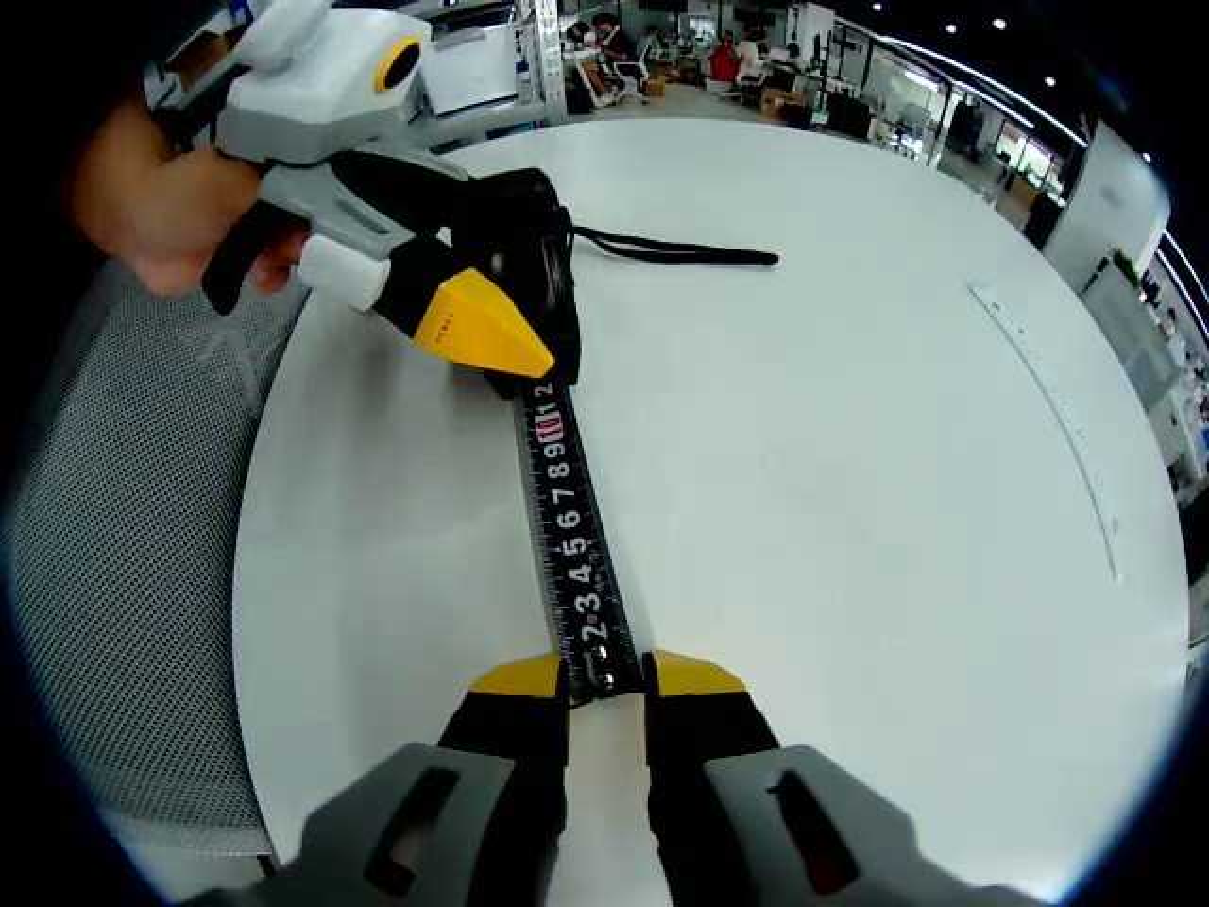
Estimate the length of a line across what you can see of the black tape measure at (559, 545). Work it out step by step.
Physical span ≈ 2.3 cm
Edge pixels: (535, 552), (603, 534)
Span in the image = sqrt((603 - 535)^2 + (552 - 534)^2) = 70 px
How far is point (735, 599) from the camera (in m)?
0.131
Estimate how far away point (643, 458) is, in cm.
15.9
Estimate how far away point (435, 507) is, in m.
0.153
